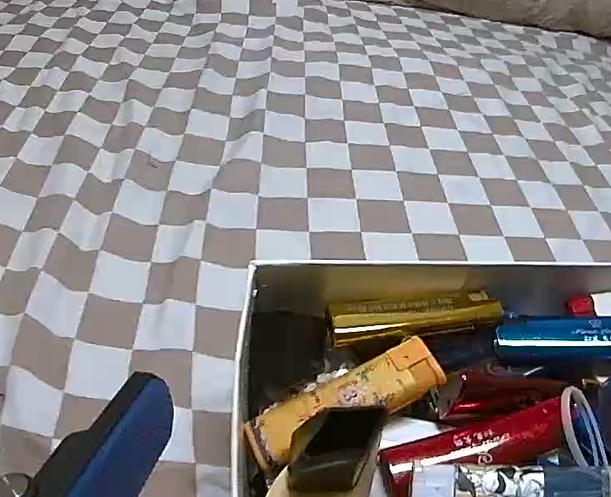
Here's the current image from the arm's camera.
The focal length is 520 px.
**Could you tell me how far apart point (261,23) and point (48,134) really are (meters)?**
0.341 meters

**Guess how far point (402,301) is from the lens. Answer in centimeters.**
22.1 centimeters

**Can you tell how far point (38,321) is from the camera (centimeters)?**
29.9 centimeters

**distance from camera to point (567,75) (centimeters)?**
64.5 centimeters

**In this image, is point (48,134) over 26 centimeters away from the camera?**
yes

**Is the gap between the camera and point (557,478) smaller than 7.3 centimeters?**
no

